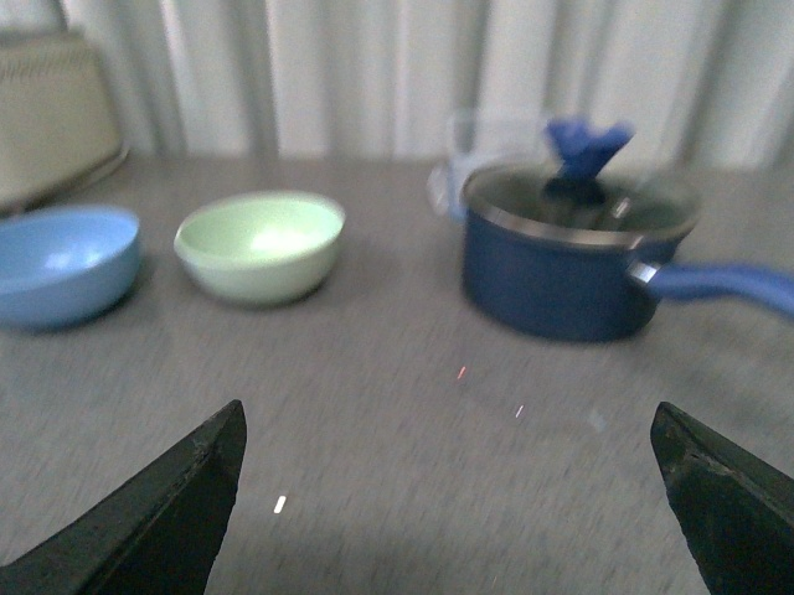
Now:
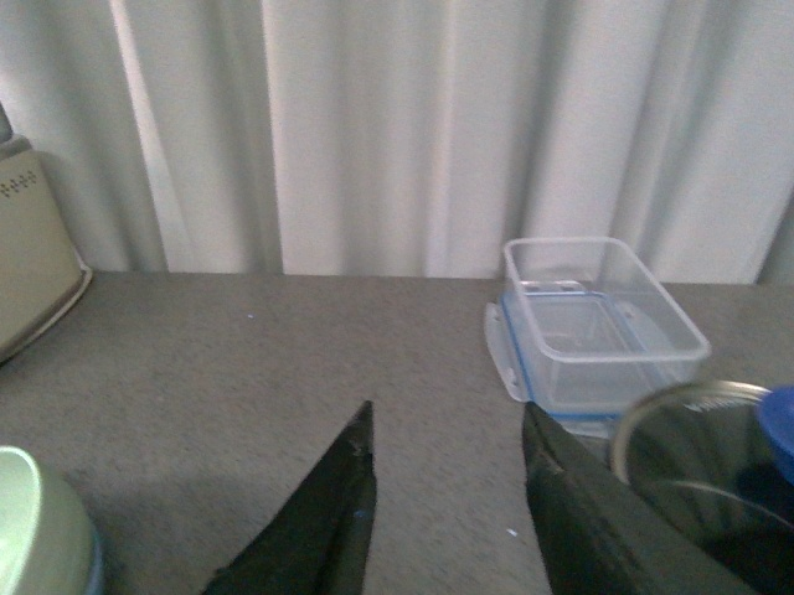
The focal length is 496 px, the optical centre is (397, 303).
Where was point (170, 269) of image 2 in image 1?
[189, 149]
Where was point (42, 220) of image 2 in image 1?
[91, 92]
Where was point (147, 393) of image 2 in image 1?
[170, 209]
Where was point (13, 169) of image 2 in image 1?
[70, 46]
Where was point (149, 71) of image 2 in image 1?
out of view
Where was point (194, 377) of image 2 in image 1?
[205, 202]
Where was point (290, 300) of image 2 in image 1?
[284, 167]
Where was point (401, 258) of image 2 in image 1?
[375, 139]
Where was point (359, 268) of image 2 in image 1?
[342, 148]
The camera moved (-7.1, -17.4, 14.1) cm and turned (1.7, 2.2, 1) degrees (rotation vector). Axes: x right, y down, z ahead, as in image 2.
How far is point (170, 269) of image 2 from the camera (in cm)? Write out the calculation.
Same point in image 1: (189, 149)
Lens distortion: small
Corrected for the turn = (189, 149) rotated by (-1.7, -2.2, -1) degrees = (166, 166)
Shift in y = 166 - 269 = -103 px
Pixels from centre = 166 - 303 = -137 px
Depth = (focal length × move down - pixels from centre × move ahead) / shift = (496 × (-17.4) - (-137) × 14.1) / (-103) = (-8630.4 - (-1931.7)) / (-103) = -6698.7 / (-103) = 65.0 cm
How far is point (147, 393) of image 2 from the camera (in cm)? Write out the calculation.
Same point in image 1: (170, 209)
Lens distortion: small
Corrected for the turn = (170, 209) rotated by (-1.7, -2.2, -1) degrees = (146, 227)
Shift in y = 227 - 393 = -166 px
Pixels from centre = 227 - 303 = -76 px
Depth = (focal length × move down - pixels from centre × move ahead) / shift = (496 × (-17.4) - (-76) × 14.1) / (-166) = (-8630.4 - (-1071.6)) / (-166) = -7558.8 / (-166) = 45.5 cm
